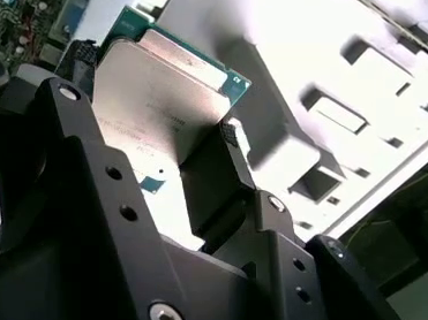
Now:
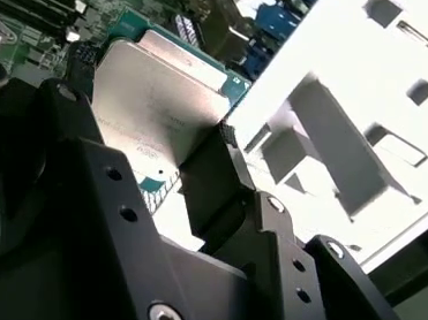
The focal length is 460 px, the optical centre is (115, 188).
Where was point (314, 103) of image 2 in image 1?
[237, 59]
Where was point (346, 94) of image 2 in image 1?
[276, 53]
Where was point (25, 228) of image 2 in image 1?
on the gripper
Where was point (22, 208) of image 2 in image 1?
on the gripper
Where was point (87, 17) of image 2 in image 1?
out of view
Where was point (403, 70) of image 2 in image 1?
[334, 26]
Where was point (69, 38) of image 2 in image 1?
out of view
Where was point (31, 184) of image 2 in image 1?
on the gripper
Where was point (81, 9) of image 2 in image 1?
out of view
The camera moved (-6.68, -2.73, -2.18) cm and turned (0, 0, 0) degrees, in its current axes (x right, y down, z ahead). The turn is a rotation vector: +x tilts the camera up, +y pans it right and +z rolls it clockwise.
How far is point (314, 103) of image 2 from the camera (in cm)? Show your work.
In image 1: (237, 59)
Lens distortion: small
With the camera's turn undone = (237, 59) rotated by (0, 0, 0) degrees = (237, 59)
Disparity in x = 237 - 314 = -77 px
Pixels from centre = 237 - 115 = 122 px
Depth = (focal length · move right - pixels from centre · move ahead) / disparity = (460 · (-6.68) - 122 · (-2.18)) / (-77) = (-3072.8 - (-265.96)) / (-77) = -2806.84 / (-77) = 36.5 cm
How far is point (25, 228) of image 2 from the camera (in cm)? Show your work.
In image 1: it moves with the camera, so can't triangulate
Estimated depth ≈ 10.0 cm
